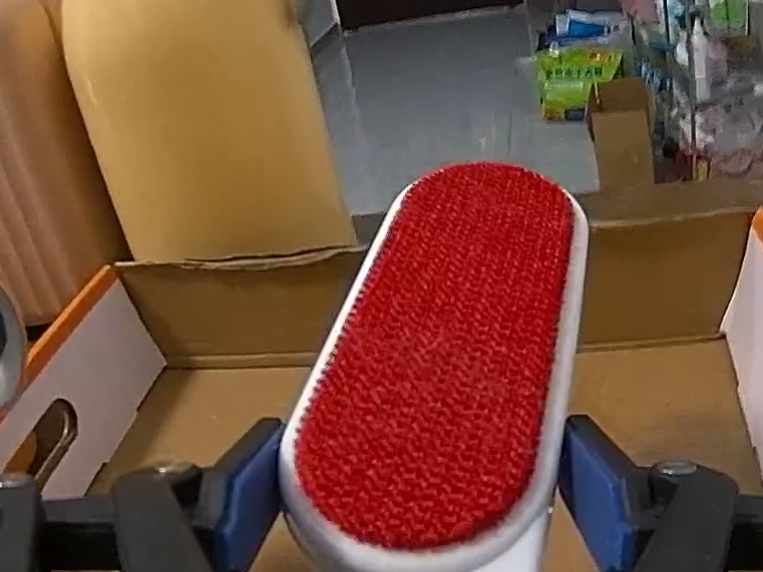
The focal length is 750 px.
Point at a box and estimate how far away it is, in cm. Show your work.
Location: (621, 107)
Edge pixels: (590, 135), (651, 131)
Size in the image = sqrt((651 - 590)^2 + (135 - 131)^2) = 61 px
True size: about 16.8 cm
Distance from the camera = focal length * true size / size in the image = 750 * 16.8 / 61 = 206.6 cm
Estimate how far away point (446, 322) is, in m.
0.146
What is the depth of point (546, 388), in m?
0.133
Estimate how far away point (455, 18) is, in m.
4.464
